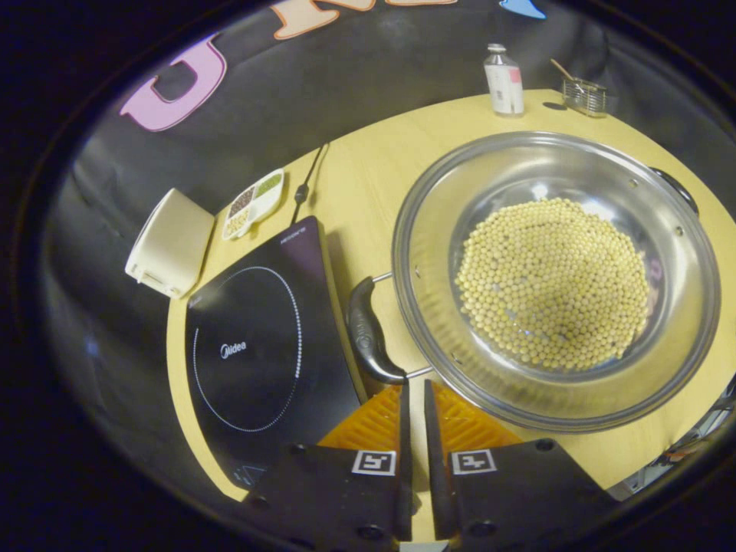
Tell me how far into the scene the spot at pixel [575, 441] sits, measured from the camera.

10.4 centimetres.

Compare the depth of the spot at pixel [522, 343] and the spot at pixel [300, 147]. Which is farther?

The spot at pixel [300, 147].

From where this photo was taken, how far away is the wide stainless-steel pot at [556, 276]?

16.9 centimetres.

